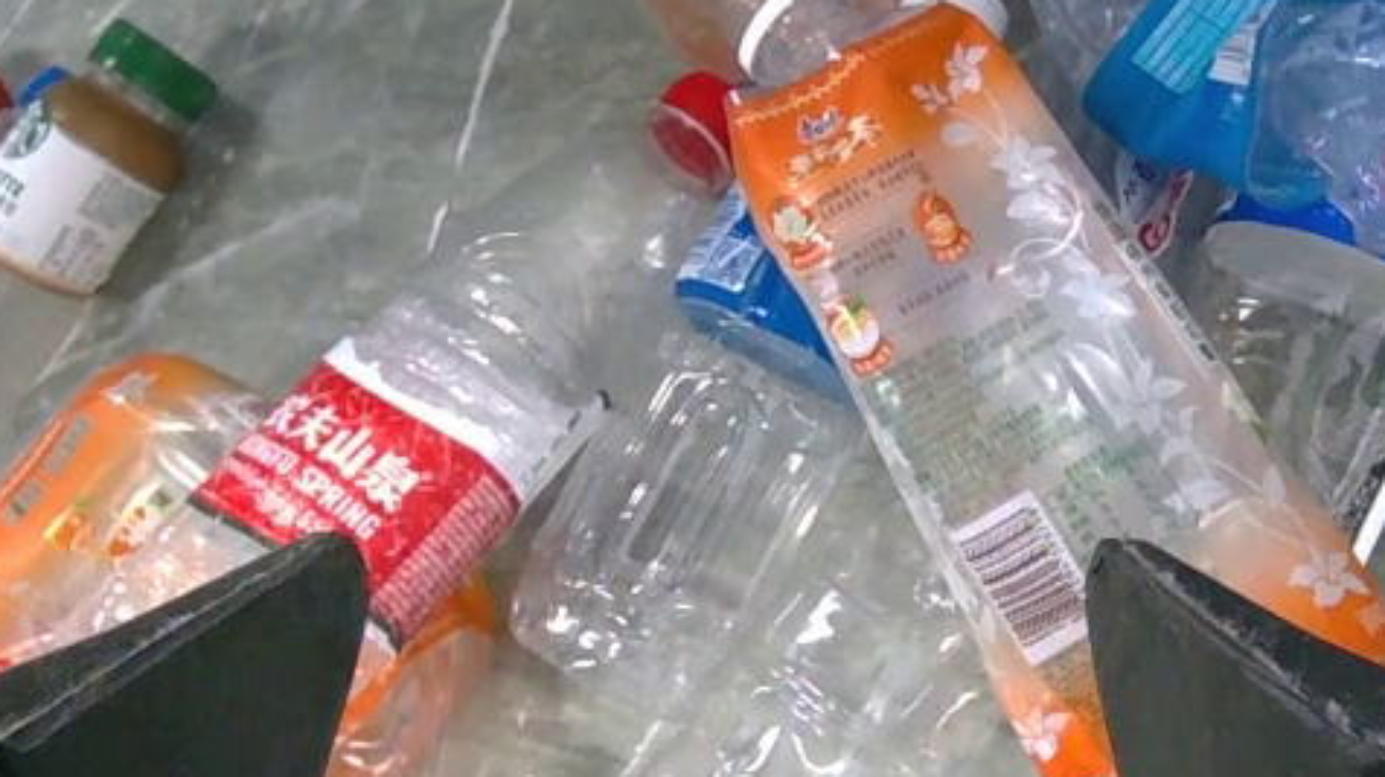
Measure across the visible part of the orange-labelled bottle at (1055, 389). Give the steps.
True size ≈ 6.9 cm
Opposite edges: (894, 477), (1188, 318)
Apparent size = √((1188 - 894)² + (477 - 318)²) = 334 px
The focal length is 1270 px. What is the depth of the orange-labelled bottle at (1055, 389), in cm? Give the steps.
Depth = focal length · true size / apparent size = 1270 · 6.9 / 334 = 26.2 cm
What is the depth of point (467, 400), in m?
0.32
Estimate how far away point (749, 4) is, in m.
0.29
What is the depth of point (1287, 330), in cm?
30.3
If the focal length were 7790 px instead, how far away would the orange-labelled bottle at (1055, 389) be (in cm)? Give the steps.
Depth = focal length · true size / apparent size = 7790 · 6.9 / 334 = 160.9 cm
